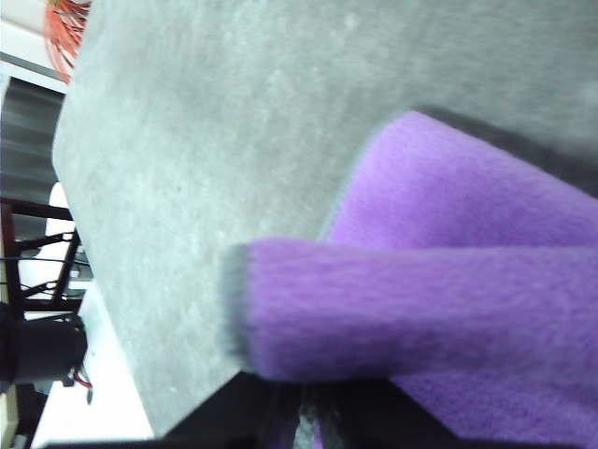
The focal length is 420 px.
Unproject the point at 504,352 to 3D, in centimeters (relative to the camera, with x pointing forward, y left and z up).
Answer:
(9.6, -4.4, -2.9)

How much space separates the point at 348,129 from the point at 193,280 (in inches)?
6.23

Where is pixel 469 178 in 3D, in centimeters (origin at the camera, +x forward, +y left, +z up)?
(13.2, -5.1, 1.4)

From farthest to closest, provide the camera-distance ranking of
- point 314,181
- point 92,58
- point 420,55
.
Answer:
point 92,58 → point 314,181 → point 420,55

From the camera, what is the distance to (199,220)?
302 mm

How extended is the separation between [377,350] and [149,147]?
1.170ft

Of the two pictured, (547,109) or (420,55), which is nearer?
(547,109)

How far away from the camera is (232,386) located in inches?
3.22

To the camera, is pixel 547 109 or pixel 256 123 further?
pixel 256 123

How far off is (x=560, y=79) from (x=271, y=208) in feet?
0.494

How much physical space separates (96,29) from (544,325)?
680mm

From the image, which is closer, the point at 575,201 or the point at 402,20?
the point at 575,201

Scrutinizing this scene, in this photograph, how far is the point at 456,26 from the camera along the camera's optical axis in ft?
0.558

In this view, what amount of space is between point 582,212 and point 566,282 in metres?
0.023

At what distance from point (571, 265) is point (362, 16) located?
0.160 metres

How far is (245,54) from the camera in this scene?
28.8cm

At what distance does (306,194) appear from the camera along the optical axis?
0.221 m

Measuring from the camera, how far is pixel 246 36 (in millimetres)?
290

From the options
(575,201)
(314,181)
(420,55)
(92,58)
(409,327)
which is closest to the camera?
(409,327)

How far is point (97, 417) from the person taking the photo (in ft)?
1.273

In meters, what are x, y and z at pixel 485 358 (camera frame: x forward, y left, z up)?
(0.096, -0.040, -0.030)

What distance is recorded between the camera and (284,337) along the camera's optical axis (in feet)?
0.269

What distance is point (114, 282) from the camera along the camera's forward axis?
406mm
